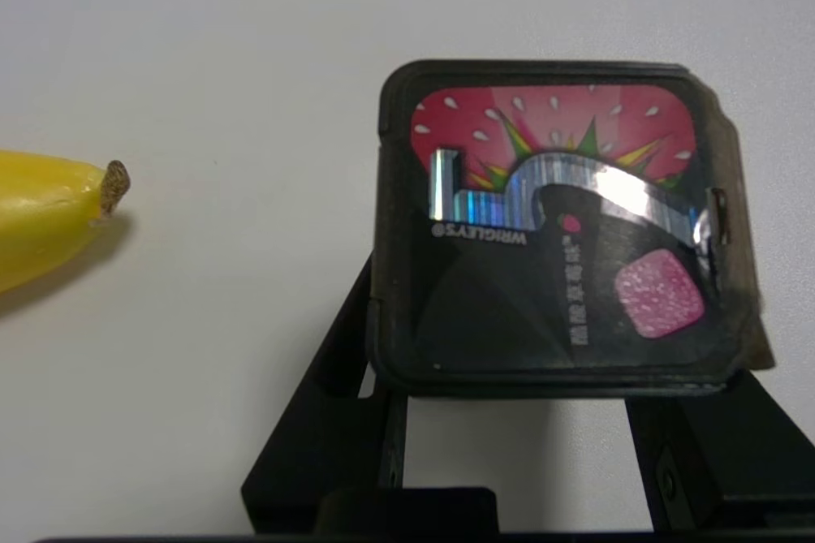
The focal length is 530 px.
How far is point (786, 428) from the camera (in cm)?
8.1
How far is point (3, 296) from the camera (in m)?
0.142
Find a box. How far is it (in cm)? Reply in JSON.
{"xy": [554, 227], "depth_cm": 7.8}
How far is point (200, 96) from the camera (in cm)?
16.1
